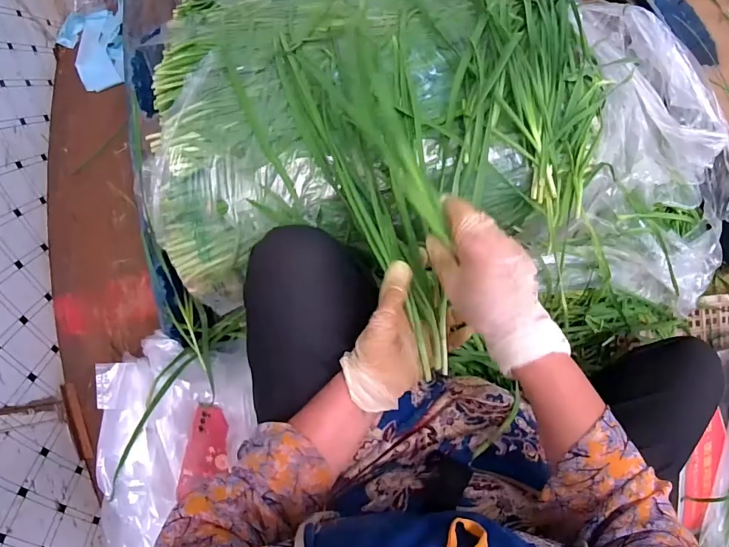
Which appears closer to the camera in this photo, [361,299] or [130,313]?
[361,299]

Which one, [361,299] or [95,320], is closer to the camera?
[361,299]

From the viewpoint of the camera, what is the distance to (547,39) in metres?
0.486

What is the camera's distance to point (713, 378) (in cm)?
41.4

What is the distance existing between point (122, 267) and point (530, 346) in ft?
2.825

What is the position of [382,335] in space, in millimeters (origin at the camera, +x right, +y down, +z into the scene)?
(16, 55, 401)

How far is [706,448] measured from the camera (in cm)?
51.3

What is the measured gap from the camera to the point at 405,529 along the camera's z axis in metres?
0.264

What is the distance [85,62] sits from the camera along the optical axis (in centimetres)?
89.9

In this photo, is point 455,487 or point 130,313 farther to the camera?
point 130,313

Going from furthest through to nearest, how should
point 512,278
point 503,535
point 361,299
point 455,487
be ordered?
point 361,299 > point 455,487 > point 512,278 > point 503,535

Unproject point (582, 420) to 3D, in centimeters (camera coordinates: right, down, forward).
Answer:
(16.5, 11.2, 30.5)

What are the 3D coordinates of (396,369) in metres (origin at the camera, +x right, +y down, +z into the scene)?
(0.029, 0.088, 0.410)

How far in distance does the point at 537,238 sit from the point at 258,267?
1.150 feet

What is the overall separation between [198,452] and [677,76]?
101.2 centimetres

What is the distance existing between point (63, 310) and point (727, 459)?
1.233 m

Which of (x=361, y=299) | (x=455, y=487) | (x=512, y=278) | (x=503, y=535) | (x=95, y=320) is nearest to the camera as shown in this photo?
(x=503, y=535)

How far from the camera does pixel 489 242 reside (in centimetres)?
34.5

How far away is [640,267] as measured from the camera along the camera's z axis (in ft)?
2.036

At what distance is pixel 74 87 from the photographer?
0.921 m

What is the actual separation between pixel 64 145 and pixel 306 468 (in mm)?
1021

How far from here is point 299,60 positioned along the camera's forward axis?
20.00 inches

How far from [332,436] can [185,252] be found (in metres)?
0.293
